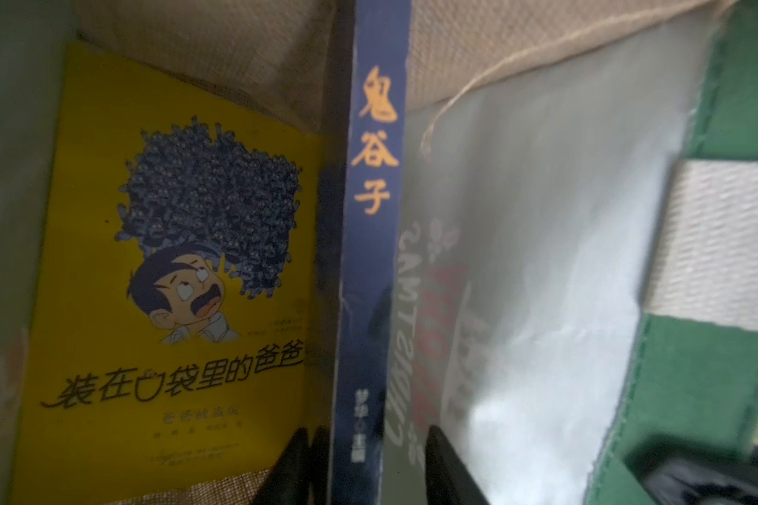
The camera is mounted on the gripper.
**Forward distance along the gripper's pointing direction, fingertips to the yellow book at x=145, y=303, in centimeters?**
about 7.2 centimeters

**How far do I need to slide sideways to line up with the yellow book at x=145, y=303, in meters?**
left: 0.117 meters

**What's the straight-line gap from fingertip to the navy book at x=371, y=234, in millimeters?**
about 64 millimeters

